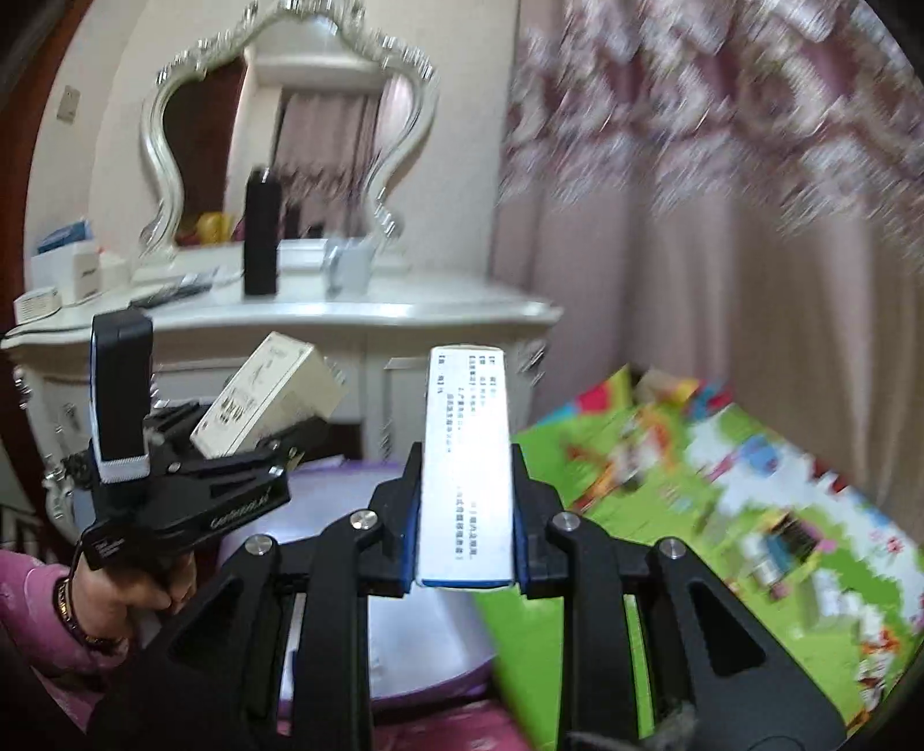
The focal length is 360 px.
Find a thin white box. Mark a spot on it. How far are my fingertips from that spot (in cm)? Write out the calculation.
Where the fingertips would meet: at (469, 459), depth ≈ 12.9 cm
Thin white box: at (466, 491), depth ≈ 9.3 cm
Forward = object depth - fingertip depth = 9.3 - 12.9 = -3.6 cm
Right of the fingertips ≈ -0.1 cm
Down from the fingertips ≈ -0.1 cm
Straight-line distance = √(forward² + right² + down²) = √((-3.6)² + (-0.1)² + (-0.1)²) = 3.6 cm
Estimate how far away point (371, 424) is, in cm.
59.0
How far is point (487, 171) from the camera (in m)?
0.97
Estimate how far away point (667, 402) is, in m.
0.56
